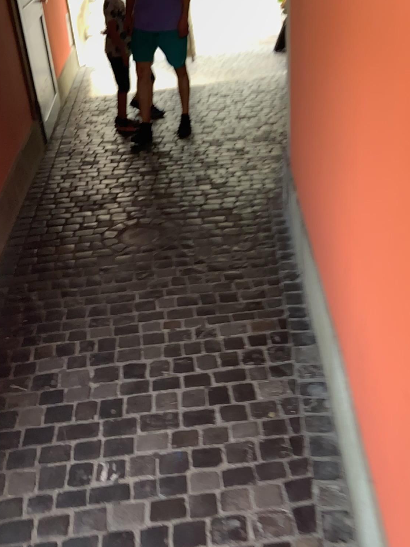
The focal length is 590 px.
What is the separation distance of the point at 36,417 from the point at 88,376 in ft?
0.85

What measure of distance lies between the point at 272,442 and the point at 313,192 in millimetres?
1009

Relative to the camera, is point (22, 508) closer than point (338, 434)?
Yes

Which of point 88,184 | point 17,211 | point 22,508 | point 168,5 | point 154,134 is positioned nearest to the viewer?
point 22,508

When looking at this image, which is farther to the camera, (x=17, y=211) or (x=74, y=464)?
(x=17, y=211)

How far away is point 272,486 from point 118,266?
1542mm

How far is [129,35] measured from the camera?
4700mm

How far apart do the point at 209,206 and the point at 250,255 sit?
71 centimetres

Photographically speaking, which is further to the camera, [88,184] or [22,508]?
[88,184]

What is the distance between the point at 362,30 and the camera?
136cm

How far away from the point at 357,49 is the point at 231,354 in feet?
4.14

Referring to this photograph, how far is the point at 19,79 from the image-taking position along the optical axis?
168 inches

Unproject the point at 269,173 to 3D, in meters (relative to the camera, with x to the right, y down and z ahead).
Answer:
(0.45, -0.69, 4.08)

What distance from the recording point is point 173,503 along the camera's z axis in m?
1.71

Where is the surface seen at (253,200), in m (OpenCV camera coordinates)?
(0.30, -0.45, 3.65)

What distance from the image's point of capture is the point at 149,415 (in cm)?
205

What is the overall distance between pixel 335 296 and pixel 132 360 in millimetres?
854

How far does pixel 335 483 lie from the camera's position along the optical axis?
1.74 m

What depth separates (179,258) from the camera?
9.89ft

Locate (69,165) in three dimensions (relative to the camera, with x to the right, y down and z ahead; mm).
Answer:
(-1021, -816, 4444)

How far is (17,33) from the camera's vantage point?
4.31 metres

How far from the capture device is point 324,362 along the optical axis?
214cm

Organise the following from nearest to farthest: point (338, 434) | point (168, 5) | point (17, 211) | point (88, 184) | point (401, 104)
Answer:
point (401, 104)
point (338, 434)
point (17, 211)
point (88, 184)
point (168, 5)
